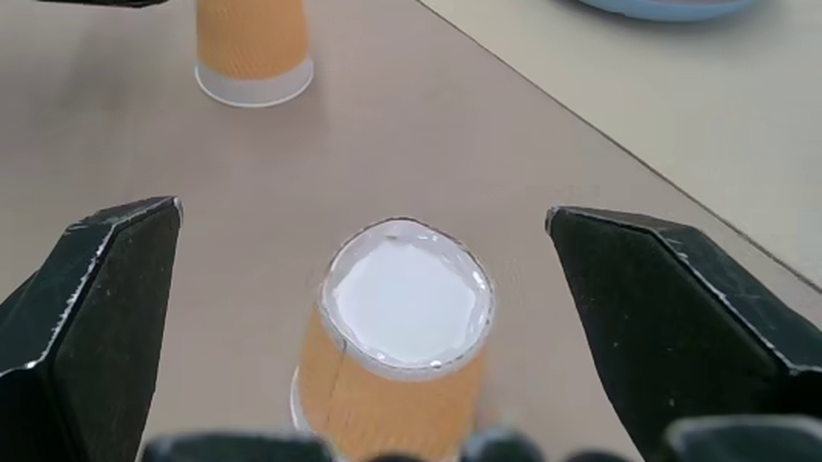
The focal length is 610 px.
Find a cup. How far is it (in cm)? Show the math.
Location: (253, 37)
Endpoints: (197, 15), (304, 15)
Apparent span = 304 − 197 = 107 px
Physical span ≈ 6.1 cm
Depth = focal length × physical span / apparent span = 610 × 6.1 / 107 = 34.8 cm
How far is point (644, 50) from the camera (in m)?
0.41
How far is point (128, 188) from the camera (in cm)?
31.5
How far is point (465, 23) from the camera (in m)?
0.43
